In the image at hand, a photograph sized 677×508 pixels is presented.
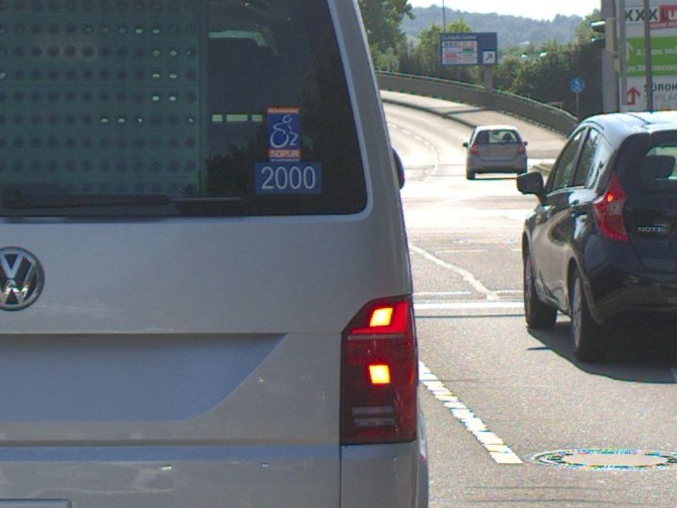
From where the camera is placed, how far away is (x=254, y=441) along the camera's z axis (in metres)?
6.46

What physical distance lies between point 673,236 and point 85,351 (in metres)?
11.6

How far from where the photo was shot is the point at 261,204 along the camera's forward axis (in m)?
6.50

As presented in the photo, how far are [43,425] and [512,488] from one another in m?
6.10

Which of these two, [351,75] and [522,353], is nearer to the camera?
[351,75]

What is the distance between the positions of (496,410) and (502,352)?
11.5ft

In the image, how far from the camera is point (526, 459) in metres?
13.5

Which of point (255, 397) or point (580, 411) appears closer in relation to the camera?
point (255, 397)

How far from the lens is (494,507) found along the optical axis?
38.8 feet

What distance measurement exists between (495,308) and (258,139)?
16.6 metres

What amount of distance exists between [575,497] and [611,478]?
0.67 metres

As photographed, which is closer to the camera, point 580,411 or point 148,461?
point 148,461

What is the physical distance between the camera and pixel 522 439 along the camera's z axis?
1422cm

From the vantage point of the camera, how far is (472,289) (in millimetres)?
24886

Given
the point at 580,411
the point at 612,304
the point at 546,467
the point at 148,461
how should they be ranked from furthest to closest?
the point at 612,304
the point at 580,411
the point at 546,467
the point at 148,461

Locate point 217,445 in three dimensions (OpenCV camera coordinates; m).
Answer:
(-0.26, 0.41, 6.48)

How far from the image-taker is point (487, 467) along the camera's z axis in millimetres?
13131

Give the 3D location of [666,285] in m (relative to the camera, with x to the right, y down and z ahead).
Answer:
(1.93, 0.18, 17.80)

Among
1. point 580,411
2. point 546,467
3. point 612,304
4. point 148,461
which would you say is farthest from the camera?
point 612,304

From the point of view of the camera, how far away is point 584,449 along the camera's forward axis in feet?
45.5

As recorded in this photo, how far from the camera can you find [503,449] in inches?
544

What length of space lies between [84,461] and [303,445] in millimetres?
473

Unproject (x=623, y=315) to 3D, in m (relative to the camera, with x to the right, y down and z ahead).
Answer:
(1.70, 0.36, 18.04)
